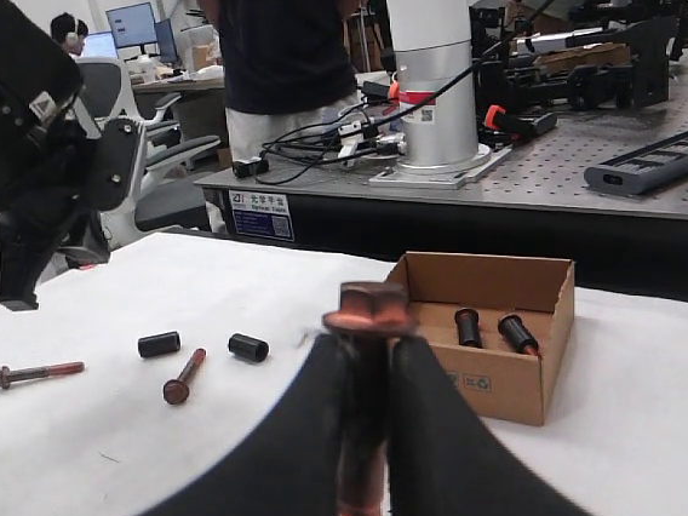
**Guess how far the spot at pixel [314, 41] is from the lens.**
~50 inches

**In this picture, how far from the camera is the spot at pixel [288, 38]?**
~49 inches

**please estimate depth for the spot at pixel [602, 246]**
~22 inches

